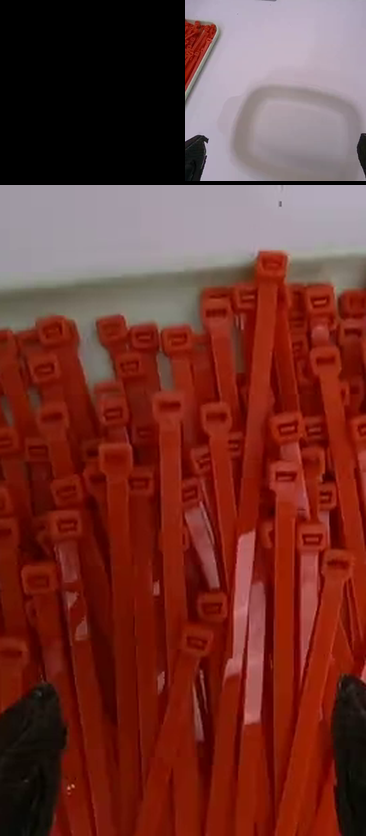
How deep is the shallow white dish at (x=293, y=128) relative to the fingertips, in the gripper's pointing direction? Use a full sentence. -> The forward offset of the shallow white dish at (x=293, y=128) from the gripper's fingertips along the gripper's axis is 13.7 centimetres.
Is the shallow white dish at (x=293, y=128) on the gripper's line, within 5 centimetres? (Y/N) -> N
